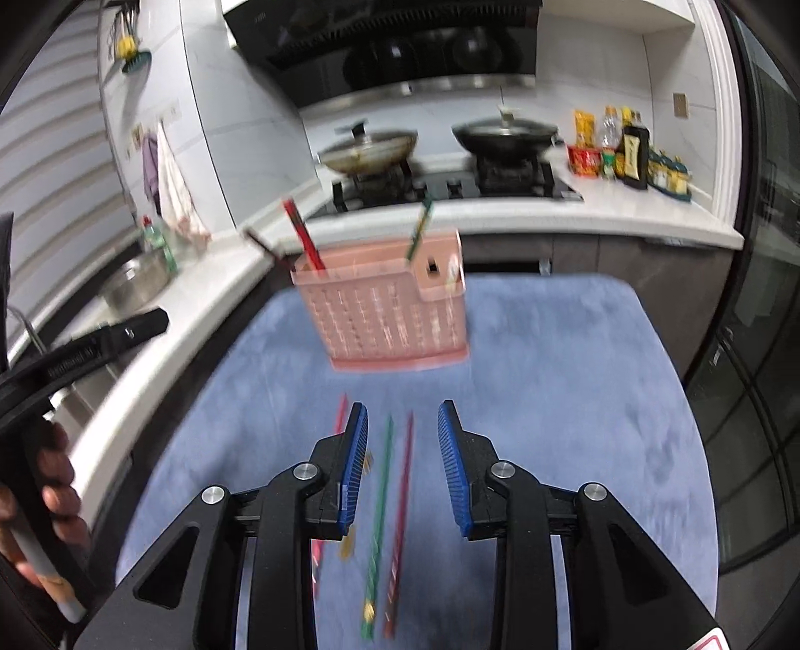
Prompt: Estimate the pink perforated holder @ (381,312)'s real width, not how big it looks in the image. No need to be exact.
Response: about 0.18 m

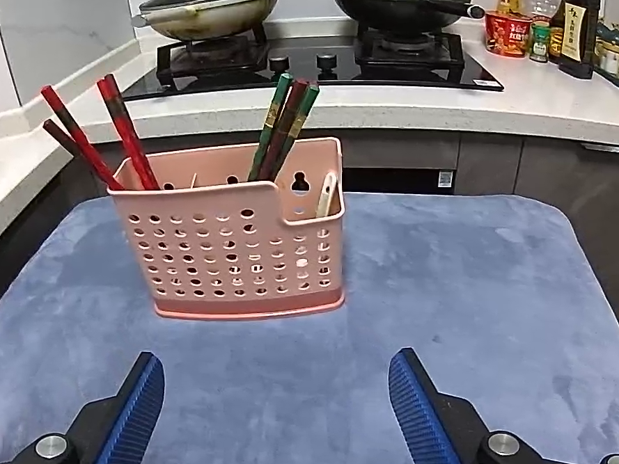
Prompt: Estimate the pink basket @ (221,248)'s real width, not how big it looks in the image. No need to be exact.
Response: about 0.18 m

